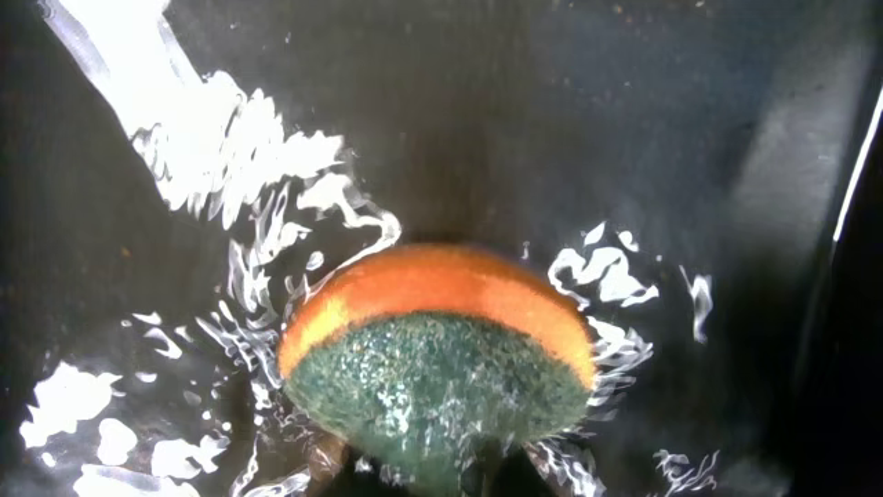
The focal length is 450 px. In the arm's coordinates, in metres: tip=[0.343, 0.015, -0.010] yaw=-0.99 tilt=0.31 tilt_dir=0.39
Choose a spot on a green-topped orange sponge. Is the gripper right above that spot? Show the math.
Green-topped orange sponge: pixel (436, 345)
Where the gripper would land: (438, 401)
Gap right in the picture ≈ -0.002 m
Gap up in the picture ≈ 0.019 m
Picture right, in the arm's axes = (cos(yaw), sin(yaw)) = (cos(-0.99), sin(-0.99)) = (0.549, -0.836)
Picture up, in the arm's axes = (-sin(yaw), cos(yaw)) = (0.836, 0.549)
Move = gap right * picture right + gap up * picture up = -0.002 * (0.549, -0.836) + 0.019 * (0.836, 0.549) = (0.015, 0.012) m
Target = tip + move = (0.343, 0.015) + (0.015, 0.012) = (0.358, 0.027) m
Distance to move = sqrt(0.015^2 + 0.012^2) = 0.019 m
Lined up (within 0.02 m)? 0.019 < 0.02, so yes
